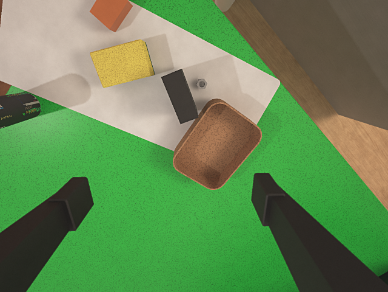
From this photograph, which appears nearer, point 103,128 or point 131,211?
point 103,128

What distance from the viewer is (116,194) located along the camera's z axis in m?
0.508

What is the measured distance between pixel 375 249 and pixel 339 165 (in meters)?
0.348

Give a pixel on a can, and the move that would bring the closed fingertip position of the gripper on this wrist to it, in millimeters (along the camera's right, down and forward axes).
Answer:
[17,108], offset (-309, -88, 268)

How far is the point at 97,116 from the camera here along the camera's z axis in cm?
43.4

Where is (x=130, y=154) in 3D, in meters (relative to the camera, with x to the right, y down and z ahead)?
(-0.149, 0.019, 0.469)

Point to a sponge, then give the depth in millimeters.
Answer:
[122,63], 360 millimeters

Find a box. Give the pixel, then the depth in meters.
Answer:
(180, 96), 0.338 meters

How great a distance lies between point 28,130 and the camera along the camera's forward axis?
44.1 centimetres

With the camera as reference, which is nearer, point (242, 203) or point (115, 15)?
point (115, 15)

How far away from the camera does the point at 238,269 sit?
2.039ft

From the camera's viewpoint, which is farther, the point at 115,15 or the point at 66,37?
the point at 66,37

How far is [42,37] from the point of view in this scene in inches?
14.82

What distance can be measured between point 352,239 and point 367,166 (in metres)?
1.175

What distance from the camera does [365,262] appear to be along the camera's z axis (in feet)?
2.056

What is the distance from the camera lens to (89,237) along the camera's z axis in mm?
558

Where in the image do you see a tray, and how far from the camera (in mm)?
(216, 144), 464 mm

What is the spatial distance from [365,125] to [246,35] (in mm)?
1004

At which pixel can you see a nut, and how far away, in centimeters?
[205, 84], 40.6 centimeters

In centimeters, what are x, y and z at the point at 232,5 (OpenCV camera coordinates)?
(20.5, -74.3, 106.2)

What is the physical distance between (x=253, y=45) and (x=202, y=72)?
0.899 metres

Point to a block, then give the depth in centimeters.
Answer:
[111,12], 33.9 centimeters

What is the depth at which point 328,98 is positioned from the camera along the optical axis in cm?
123.4
